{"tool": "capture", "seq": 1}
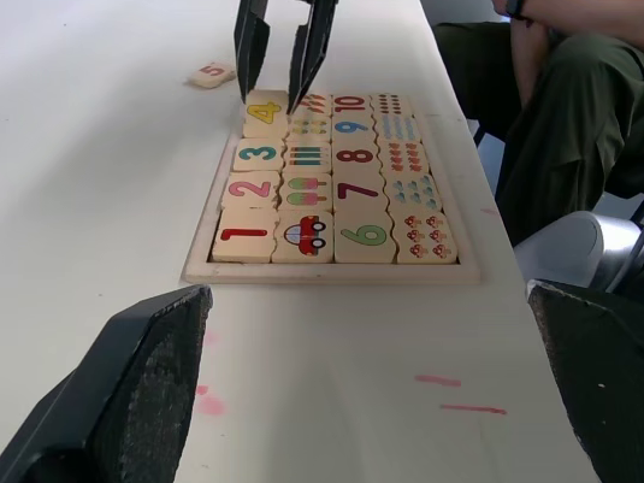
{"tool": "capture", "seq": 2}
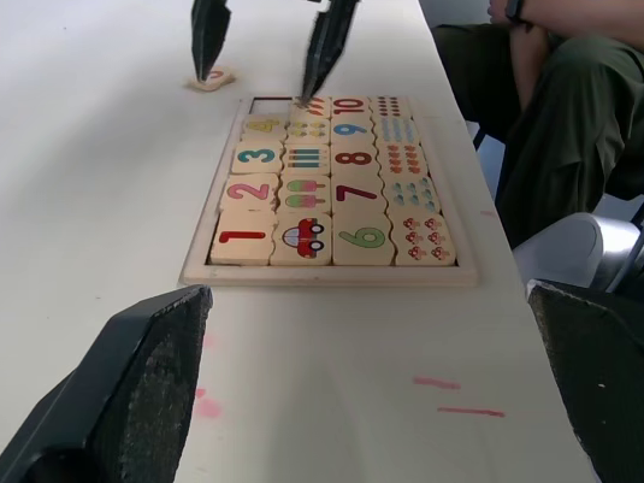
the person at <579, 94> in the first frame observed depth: 0.781 meters
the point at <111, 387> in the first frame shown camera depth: 0.060 meters
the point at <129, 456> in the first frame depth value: 0.063 meters
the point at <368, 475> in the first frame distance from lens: 0.148 meters
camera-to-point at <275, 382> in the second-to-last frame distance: 0.174 meters
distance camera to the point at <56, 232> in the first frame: 0.238 meters
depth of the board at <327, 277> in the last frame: 0.214 meters
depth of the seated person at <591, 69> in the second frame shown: 0.773 meters
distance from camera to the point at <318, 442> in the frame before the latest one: 0.156 meters
